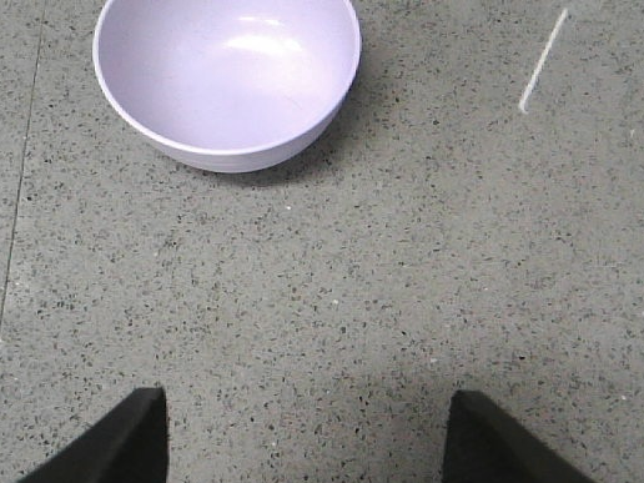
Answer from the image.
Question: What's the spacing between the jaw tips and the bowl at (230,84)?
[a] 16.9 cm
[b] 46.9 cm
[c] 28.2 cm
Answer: c

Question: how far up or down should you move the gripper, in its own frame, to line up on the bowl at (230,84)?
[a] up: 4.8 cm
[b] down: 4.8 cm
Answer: a

